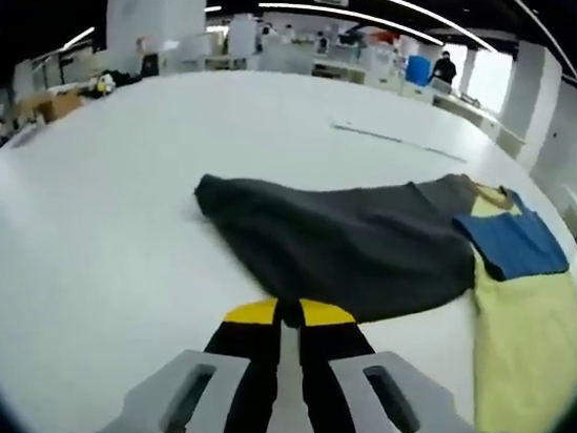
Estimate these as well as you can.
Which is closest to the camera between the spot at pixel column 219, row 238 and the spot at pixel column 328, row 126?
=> Going with the spot at pixel column 219, row 238.
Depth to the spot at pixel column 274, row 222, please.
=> Estimated at 14.9 centimetres.
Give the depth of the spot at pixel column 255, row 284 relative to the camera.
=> It's about 13.3 centimetres away.
